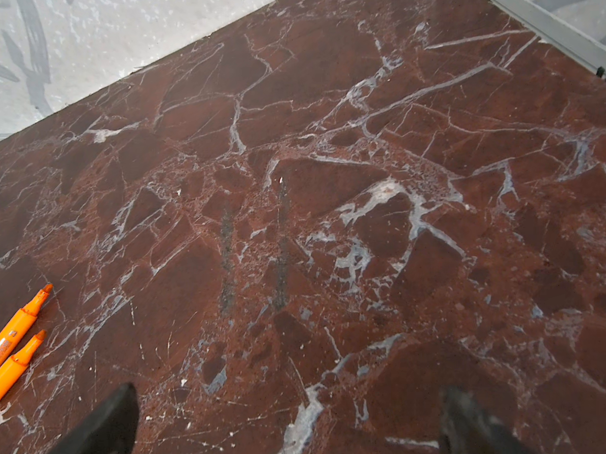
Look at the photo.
nearer to lens (pixel (8, 238) / pixel (117, 260)): Pixel (117, 260)
pixel (264, 264) depth from viewpoint: 10 inches
pixel (104, 51) camera distance: 17 inches
pixel (111, 2) depth beyond pixel (333, 244): 6 inches
pixel (196, 53) to pixel (264, 264) straight line: 12 inches
depth to pixel (196, 53): 16 inches
